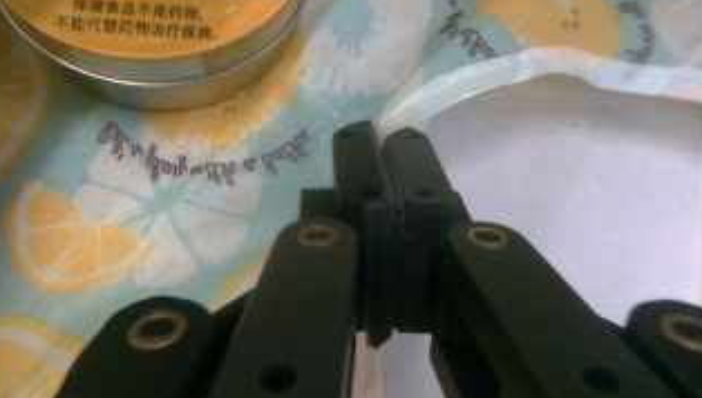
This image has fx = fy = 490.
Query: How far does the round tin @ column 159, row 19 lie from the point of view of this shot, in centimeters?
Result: I'd say 9.7 cm.
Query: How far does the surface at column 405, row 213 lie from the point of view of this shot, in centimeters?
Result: I'd say 7.6 cm.
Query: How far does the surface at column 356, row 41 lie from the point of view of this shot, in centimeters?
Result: I'd say 12.8 cm.
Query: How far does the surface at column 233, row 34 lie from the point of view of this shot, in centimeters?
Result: I'd say 9.9 cm.
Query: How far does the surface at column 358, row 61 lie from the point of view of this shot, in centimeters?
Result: I'd say 12.7 cm.
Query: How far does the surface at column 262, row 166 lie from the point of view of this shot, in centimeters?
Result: I'd say 11.5 cm.
